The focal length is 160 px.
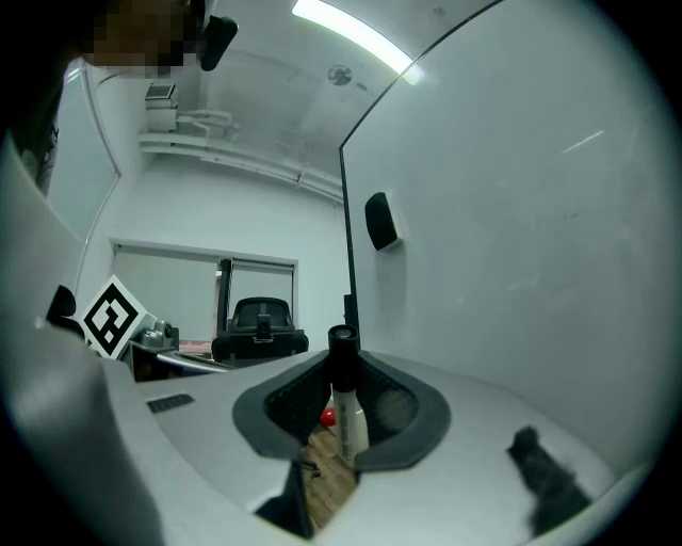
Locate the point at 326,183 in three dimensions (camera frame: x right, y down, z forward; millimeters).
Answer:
(-234, -1238, 2051)

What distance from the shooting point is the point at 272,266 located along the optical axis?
1.83m

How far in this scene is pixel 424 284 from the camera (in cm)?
22.7

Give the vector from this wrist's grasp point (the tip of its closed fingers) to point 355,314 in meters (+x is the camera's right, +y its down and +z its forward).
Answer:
(0.035, 0.042, 0.261)

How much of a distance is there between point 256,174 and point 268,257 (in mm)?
1181

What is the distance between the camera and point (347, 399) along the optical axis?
0.10 metres

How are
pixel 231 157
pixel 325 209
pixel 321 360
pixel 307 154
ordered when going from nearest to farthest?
pixel 321 360 < pixel 231 157 < pixel 307 154 < pixel 325 209

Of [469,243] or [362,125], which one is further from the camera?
[362,125]

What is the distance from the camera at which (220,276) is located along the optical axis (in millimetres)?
1496

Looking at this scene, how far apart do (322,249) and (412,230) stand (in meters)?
1.93

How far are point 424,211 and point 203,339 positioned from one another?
2036 mm

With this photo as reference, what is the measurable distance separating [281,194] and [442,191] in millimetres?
2200

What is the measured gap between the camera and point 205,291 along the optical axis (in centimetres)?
138.1

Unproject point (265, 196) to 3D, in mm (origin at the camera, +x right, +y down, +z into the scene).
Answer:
(-987, -975, 1818)

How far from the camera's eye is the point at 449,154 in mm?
191

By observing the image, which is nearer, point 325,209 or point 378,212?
point 378,212

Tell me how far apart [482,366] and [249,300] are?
903mm

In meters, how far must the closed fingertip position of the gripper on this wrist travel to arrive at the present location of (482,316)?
0.18

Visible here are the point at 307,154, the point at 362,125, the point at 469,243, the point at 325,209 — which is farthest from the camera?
the point at 325,209

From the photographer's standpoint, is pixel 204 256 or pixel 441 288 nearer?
pixel 441 288

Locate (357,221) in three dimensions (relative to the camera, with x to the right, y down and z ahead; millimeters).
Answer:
(35, -132, 395)

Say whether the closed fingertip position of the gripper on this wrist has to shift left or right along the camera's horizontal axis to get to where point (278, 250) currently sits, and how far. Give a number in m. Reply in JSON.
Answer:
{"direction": "left", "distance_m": 0.749}

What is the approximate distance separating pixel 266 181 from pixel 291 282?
1.38m

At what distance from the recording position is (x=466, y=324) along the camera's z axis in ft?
0.55

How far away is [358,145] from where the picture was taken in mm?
423

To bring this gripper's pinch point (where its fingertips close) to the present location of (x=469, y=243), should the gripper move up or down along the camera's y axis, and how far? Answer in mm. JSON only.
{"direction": "up", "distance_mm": 91}

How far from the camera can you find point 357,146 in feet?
1.41
